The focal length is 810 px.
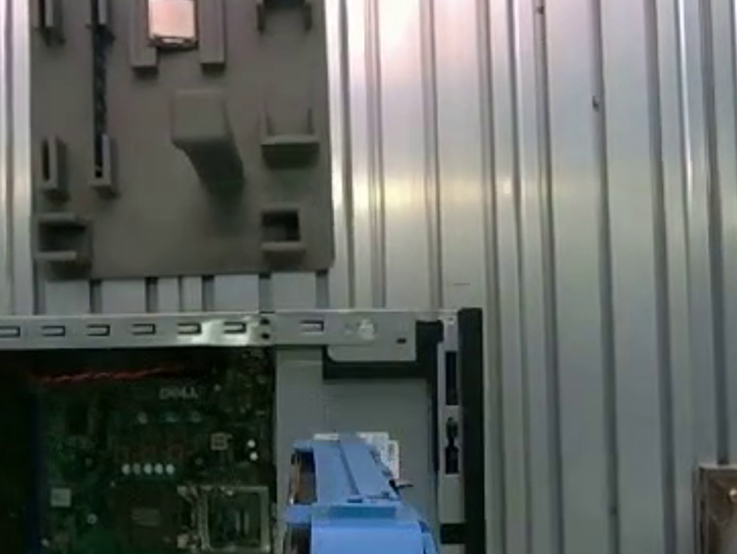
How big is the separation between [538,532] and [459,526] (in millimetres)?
198

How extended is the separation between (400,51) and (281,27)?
86mm

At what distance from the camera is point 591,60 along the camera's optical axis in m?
0.602

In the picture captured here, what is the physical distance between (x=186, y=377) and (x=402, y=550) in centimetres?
42.8

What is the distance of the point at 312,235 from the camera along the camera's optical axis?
56.3 centimetres

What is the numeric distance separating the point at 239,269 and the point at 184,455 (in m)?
0.132

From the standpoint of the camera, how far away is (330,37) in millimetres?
587

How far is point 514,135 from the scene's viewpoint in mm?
591

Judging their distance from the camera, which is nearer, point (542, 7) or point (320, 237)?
point (320, 237)

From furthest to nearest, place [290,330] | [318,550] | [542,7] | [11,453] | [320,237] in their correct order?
[542,7], [320,237], [11,453], [290,330], [318,550]

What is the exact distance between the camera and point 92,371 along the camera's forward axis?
520 mm

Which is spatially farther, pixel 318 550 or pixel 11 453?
pixel 11 453

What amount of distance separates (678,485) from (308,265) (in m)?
0.302

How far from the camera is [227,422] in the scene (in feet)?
1.748

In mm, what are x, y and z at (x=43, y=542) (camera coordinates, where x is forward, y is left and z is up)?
(512, 217, -177)

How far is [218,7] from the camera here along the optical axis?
56.8 centimetres

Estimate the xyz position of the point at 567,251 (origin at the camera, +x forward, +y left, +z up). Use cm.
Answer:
(58.6, -13.9, 1.7)

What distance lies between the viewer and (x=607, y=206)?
59.2 centimetres

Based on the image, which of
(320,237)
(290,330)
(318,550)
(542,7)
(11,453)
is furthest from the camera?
(542,7)

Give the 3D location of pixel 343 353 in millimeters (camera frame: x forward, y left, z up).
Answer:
(393, 13, -37)

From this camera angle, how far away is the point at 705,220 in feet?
1.955

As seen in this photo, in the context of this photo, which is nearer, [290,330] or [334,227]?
[290,330]

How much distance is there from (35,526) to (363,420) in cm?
26.0
